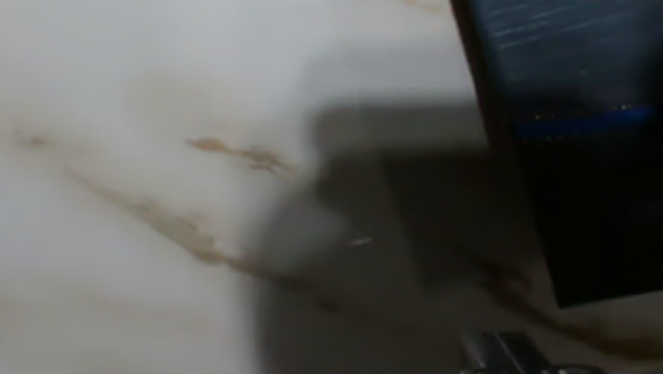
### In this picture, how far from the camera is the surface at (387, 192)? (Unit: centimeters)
42.4

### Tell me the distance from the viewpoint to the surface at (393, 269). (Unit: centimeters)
43.3

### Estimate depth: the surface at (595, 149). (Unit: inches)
13.7

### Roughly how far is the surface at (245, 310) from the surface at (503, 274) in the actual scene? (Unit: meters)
0.116

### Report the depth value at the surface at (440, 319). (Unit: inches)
17.3

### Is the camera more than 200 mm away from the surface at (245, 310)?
Yes

